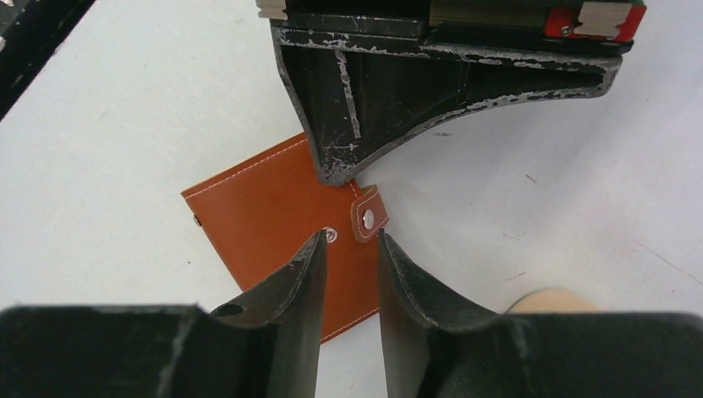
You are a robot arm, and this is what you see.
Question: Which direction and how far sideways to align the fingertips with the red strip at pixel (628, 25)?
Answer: 6.4 centimeters to the right

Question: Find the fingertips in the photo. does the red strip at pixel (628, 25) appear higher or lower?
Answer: higher

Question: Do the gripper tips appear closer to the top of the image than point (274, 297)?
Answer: yes

